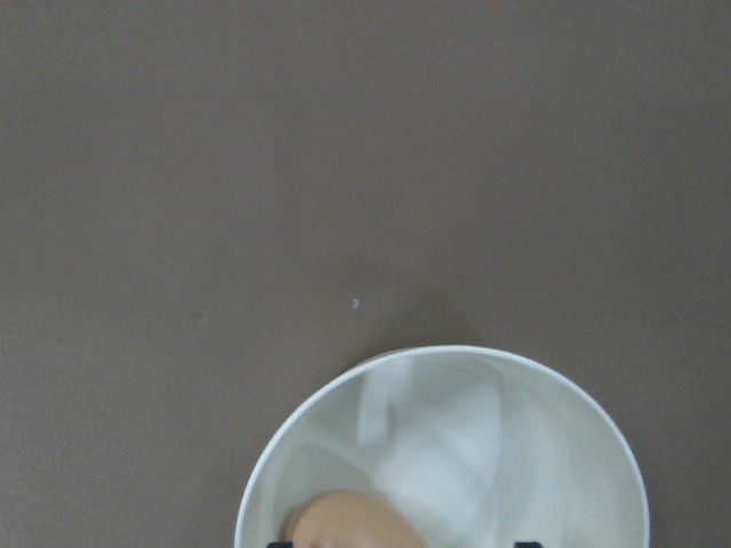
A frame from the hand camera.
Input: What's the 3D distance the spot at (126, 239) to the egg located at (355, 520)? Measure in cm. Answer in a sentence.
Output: The spot at (126, 239) and the egg located at (355, 520) are 12.8 cm apart.
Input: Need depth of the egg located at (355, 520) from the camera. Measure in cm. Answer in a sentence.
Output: The camera sees the egg located at (355, 520) at a depth of 19.1 cm.
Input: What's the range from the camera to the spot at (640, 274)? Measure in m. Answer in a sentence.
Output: The distance from the camera to the spot at (640, 274) is 0.195 m.
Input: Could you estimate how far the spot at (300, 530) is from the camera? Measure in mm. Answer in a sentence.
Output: The camera is separated from the spot at (300, 530) by 189 mm.
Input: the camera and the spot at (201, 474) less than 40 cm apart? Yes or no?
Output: yes
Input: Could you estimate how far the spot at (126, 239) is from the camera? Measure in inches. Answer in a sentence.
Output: The estimated depth of the spot at (126, 239) from the camera is 7.2 in.
